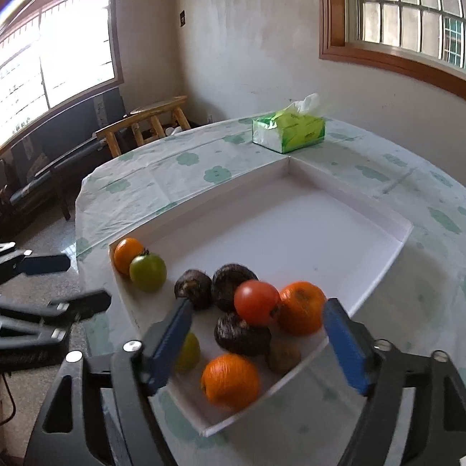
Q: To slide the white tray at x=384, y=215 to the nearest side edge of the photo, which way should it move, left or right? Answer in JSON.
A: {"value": "right"}
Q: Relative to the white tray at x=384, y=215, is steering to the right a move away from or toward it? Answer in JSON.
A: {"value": "toward"}
